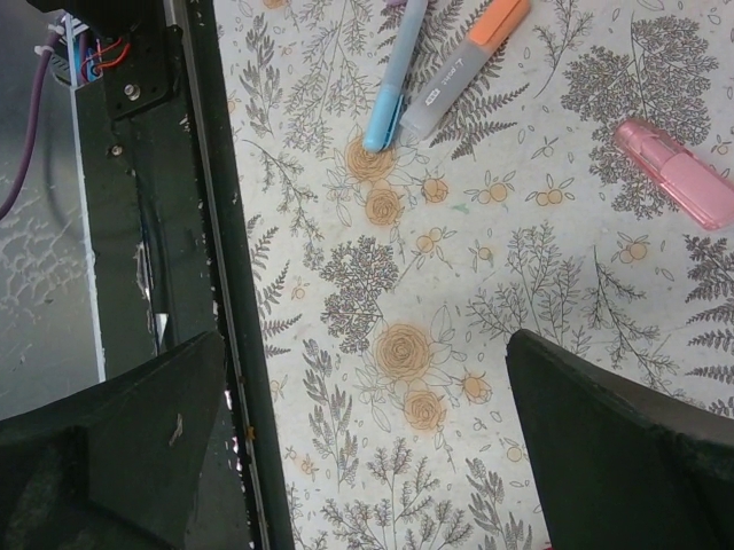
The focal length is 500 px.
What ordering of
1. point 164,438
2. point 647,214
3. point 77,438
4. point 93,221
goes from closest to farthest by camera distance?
point 77,438
point 164,438
point 647,214
point 93,221

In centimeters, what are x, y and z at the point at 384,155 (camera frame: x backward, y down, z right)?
(-36.9, -8.9, 1.3)

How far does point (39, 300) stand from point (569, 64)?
49.3cm

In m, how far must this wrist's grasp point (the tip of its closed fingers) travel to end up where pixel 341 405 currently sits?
0.223

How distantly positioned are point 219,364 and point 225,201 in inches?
11.57

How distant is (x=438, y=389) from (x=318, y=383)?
90 mm

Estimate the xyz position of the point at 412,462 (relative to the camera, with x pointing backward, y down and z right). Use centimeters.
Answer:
(-33.7, 12.8, 3.1)

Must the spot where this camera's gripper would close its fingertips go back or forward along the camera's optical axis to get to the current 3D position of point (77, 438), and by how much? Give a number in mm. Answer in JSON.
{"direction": "back", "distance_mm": 74}

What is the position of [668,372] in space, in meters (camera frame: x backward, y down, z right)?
(-0.294, 0.059, 0.180)

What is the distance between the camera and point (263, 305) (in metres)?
0.388

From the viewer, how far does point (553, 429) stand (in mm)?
112

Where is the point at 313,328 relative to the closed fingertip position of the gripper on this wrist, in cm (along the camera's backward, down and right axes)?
(-22.3, 2.0, -4.0)

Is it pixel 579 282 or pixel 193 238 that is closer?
pixel 579 282

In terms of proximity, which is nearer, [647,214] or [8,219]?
[647,214]

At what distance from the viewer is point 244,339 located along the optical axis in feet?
1.296

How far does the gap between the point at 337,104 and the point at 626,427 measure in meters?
0.352

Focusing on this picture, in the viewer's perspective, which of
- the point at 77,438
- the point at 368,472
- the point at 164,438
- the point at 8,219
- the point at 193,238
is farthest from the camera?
the point at 8,219

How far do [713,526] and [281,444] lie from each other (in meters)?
0.341

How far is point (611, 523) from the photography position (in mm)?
86

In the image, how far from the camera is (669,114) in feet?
1.017

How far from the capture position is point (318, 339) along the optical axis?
0.370 meters

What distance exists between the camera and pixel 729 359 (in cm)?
28.4

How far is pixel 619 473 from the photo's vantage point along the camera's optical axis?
83mm

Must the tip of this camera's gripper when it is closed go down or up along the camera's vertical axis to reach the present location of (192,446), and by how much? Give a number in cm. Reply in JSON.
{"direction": "down", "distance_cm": 2.2}

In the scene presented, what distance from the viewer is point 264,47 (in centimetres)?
41.7

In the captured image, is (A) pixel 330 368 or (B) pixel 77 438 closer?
(B) pixel 77 438

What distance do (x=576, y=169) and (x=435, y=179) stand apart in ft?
0.307
